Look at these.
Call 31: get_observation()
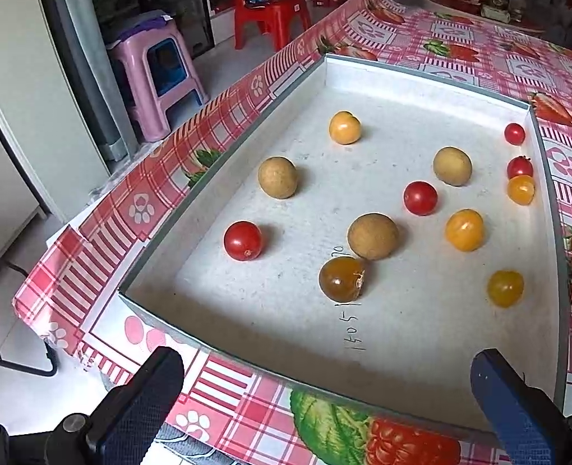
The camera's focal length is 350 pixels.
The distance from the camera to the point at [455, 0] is 142.3 cm.
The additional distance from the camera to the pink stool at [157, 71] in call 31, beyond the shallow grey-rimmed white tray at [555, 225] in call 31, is 114.1 cm.
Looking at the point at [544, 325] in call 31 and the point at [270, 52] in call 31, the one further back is the point at [270, 52] in call 31.
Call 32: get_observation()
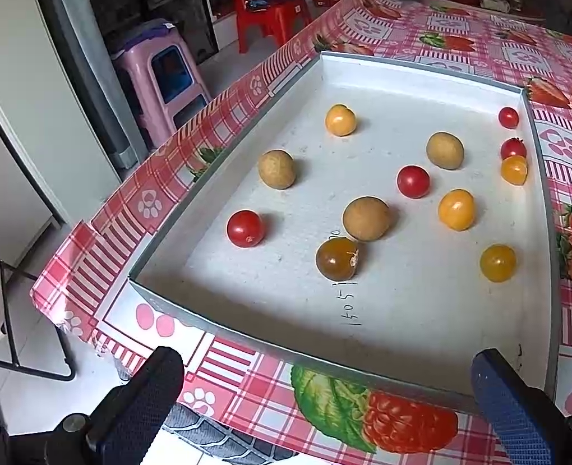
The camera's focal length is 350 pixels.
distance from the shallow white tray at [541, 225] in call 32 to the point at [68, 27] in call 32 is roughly 130.3 cm
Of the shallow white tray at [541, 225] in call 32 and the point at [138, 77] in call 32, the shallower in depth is the shallow white tray at [541, 225] in call 32.
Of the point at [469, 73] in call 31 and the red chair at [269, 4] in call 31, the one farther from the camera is the red chair at [269, 4] in call 31.
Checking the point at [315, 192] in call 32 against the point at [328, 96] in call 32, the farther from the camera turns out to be the point at [328, 96] in call 32.
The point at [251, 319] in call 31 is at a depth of 17.4 cm.
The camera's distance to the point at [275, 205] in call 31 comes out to 22.5 cm.
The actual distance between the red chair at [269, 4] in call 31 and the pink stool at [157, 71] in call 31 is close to 88.7 cm.
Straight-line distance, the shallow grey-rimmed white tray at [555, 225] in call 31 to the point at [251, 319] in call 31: 18.5 cm.
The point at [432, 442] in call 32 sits 12.3 cm from the camera.
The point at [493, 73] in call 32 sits 34.6 cm from the camera.
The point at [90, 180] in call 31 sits 116.2 cm from the camera.
